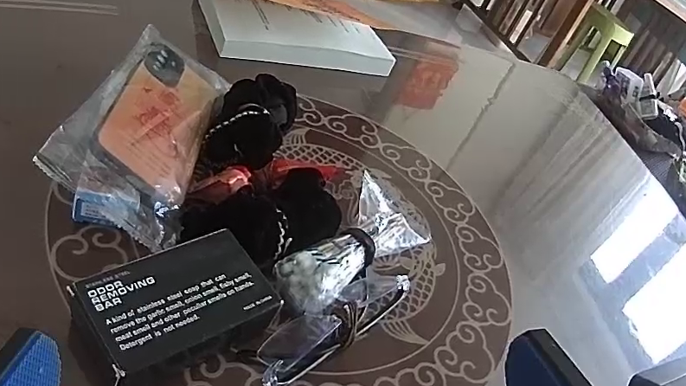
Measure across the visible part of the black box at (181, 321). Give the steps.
Real size ~ 6.2 cm
Endpoints: (151, 255), (199, 359)
Apparent size = sqrt((199 - 151)**2 + (359 - 255)**2) = 115 px
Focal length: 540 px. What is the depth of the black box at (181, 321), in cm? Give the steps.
Distance = focal length * real size / apparent size = 540 * 6.2 / 115 = 29.1 cm
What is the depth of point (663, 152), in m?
0.92
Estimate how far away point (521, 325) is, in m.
0.39
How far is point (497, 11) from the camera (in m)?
2.44
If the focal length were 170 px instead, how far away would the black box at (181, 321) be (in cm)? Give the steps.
Distance = focal length * real size / apparent size = 170 * 6.2 / 115 = 9.2 cm
